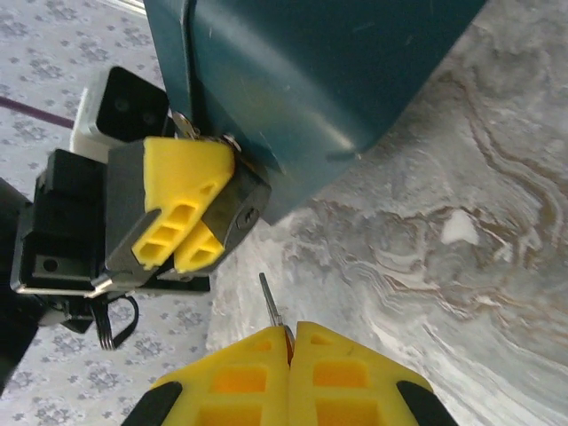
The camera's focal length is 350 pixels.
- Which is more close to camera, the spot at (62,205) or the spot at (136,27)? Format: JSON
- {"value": "spot at (62,205)"}
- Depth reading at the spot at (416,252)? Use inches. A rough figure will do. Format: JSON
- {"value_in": 8}
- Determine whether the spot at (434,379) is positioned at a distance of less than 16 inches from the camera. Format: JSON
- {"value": true}
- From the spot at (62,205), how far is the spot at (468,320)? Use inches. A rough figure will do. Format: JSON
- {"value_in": 7}
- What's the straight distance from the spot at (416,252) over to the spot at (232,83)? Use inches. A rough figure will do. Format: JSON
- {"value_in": 6}
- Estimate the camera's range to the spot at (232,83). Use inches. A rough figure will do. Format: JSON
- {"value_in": 4}
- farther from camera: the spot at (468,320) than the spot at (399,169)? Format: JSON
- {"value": false}
